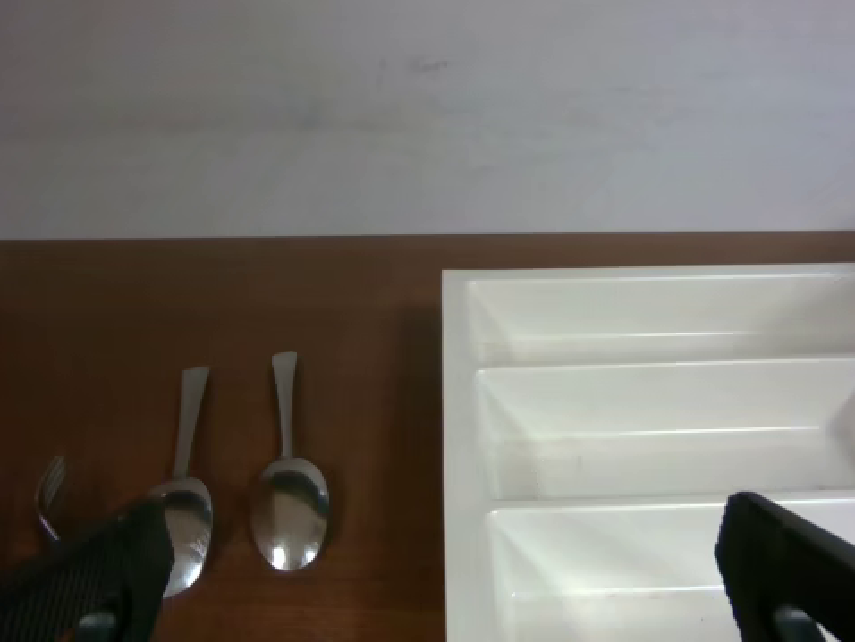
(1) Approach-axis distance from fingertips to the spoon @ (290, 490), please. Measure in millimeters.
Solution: 162 mm
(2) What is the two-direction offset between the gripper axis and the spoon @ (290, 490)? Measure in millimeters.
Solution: 83 mm left / 141 mm down
